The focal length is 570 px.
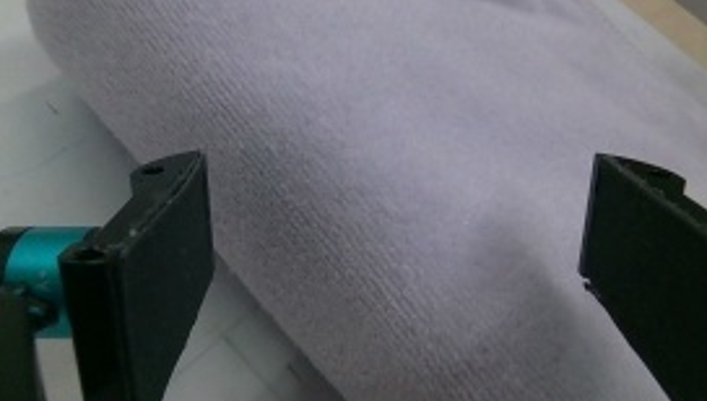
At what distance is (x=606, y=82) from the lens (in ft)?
0.606

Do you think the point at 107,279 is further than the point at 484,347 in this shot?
No

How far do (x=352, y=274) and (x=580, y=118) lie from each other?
96 millimetres

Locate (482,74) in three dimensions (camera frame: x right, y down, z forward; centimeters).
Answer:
(3.3, -3.3, 14.4)

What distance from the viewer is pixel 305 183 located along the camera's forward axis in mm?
104

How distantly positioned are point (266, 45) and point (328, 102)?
0.056ft

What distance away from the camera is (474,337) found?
0.097m

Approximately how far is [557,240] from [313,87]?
55mm

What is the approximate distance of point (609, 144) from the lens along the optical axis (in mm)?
162

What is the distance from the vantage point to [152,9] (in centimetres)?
10.7

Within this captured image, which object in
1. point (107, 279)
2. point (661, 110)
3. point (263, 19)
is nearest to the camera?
point (107, 279)

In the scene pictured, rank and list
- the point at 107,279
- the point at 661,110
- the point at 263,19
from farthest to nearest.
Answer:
the point at 661,110 > the point at 263,19 > the point at 107,279

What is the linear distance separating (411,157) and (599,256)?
36 millimetres

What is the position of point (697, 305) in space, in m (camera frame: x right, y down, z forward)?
(0.044, 0.013, 0.074)

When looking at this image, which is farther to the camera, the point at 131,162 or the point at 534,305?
the point at 131,162

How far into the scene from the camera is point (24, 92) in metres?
0.139

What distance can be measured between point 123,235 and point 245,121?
4.2 centimetres

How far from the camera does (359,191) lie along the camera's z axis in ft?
0.341

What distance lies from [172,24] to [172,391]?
7.4 centimetres

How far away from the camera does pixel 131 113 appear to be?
11.5cm

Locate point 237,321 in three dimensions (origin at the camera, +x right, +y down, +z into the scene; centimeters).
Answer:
(-2.6, 2.7, 13.0)

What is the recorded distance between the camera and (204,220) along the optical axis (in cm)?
9.0

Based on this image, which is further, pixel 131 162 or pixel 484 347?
pixel 131 162
